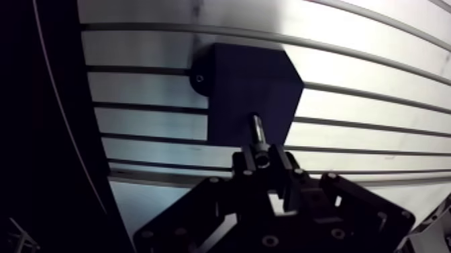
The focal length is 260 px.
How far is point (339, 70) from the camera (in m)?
0.265
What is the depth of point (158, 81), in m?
0.275
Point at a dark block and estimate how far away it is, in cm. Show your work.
Position in the image: (252, 82)
Edges: (209, 94), (301, 94)
Size in the image = 301 - 209 = 92 px
True size: about 7.6 cm
Distance = focal length * true size / size in the image = 260 * 7.6 / 92 = 21.5 cm
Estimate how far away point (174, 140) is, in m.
0.336
